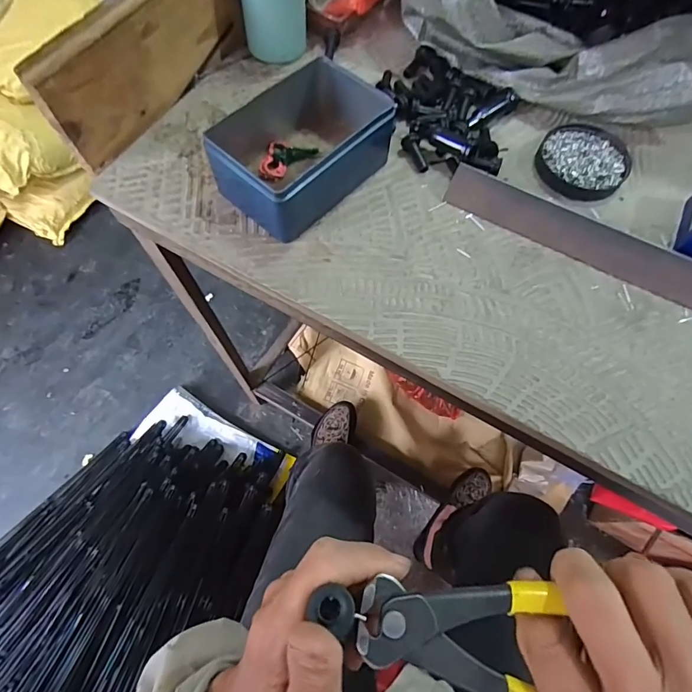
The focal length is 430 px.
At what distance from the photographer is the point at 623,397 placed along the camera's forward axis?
33.5 cm

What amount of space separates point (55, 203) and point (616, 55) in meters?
1.457

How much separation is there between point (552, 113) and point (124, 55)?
1.394 feet

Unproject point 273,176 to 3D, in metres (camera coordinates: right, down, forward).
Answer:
(-0.068, -0.159, 0.404)

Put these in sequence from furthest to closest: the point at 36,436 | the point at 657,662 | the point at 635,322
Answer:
1. the point at 36,436
2. the point at 635,322
3. the point at 657,662

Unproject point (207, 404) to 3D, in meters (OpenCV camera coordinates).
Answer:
(-0.373, 0.158, 1.159)

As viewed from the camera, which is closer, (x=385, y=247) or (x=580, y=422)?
(x=580, y=422)

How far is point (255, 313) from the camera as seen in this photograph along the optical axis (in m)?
1.255

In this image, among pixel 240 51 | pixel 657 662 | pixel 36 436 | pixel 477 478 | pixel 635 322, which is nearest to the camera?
pixel 657 662

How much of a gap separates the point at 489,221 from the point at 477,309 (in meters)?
0.097

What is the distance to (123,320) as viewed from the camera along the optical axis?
4.192 feet

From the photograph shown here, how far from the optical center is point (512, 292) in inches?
14.54

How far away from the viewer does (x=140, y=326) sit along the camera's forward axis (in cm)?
125.6

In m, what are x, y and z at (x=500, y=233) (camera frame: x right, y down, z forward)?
(0.142, -0.103, 0.395)

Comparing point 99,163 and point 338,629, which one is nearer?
point 338,629

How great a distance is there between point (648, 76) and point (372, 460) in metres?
0.834

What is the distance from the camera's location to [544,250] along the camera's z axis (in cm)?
38.9

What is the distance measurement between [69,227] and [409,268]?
1390mm

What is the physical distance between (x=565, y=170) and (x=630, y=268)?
4.60 inches

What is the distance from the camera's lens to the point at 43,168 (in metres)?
1.221

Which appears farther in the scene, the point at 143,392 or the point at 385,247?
the point at 143,392

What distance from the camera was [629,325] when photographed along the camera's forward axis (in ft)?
1.191

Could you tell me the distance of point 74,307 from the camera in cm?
129.7
